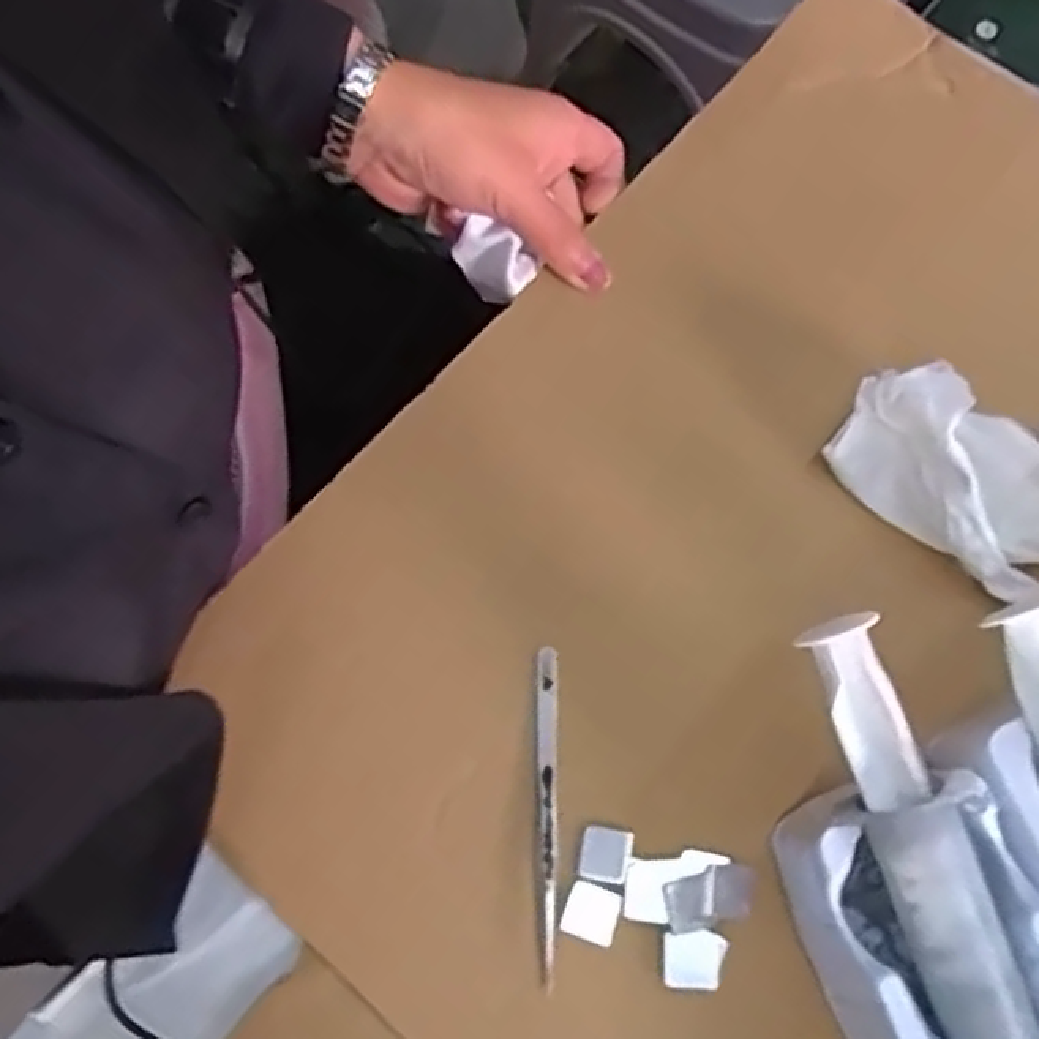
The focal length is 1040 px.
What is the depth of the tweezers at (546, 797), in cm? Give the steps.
Edge pixels: (546, 646), (544, 987)
Physical size across the view ≈ 13.7 cm
Size in the image = √((546 − 544)² + (987 − 646)²) = 341 px
Distance = focal length × physical size ÷ size in the image = 1040 × 13.7 ÷ 341 = 41.8 cm
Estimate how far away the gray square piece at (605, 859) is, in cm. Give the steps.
Edge pixels: (610, 826), (598, 884)
Physical size across the view ≈ 2.3 cm
Size in the image = √((610 − 598)² + (884 − 826)²) = 59 px
Distance = focal length × physical size ÷ size in the image = 1040 × 2.3 ÷ 59 = 40.5 cm
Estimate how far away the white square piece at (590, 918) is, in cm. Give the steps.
Edge pixels: (600, 886), (582, 940)
Physical size across the view ≈ 2.2 cm
Size in the image = √((600 − 582)² + (940 − 886)²) = 57 px
Distance = focal length × physical size ÷ size in the image = 1040 × 2.2 ÷ 57 = 40.1 cm
